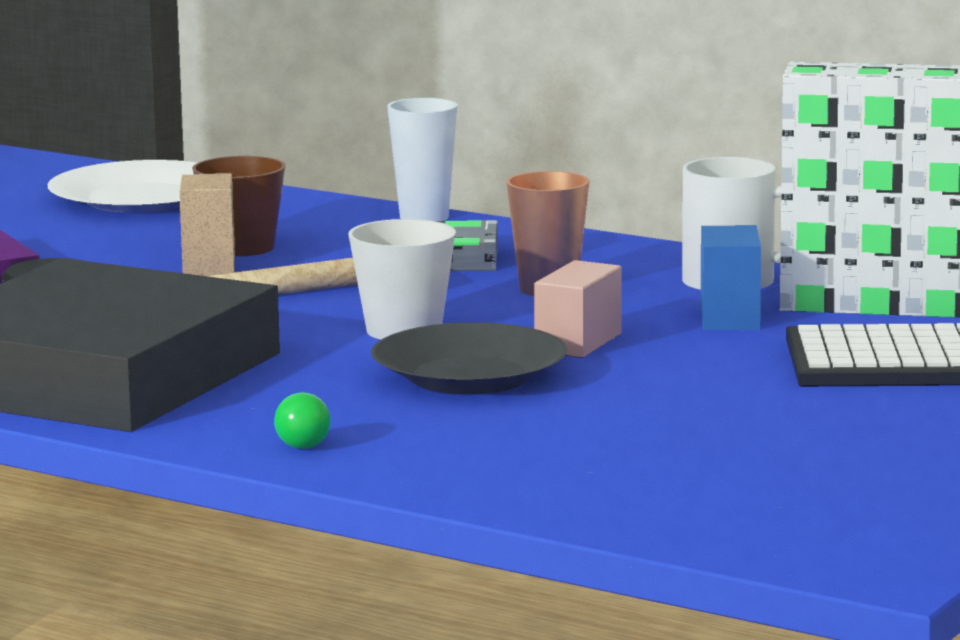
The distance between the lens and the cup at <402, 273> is 2.64 m.
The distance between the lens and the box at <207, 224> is 2.84 m.
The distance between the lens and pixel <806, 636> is 3.69 m.
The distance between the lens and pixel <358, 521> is 2.29 m.
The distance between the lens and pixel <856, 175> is 2.70 m.
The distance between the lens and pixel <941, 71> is 2.69 m.
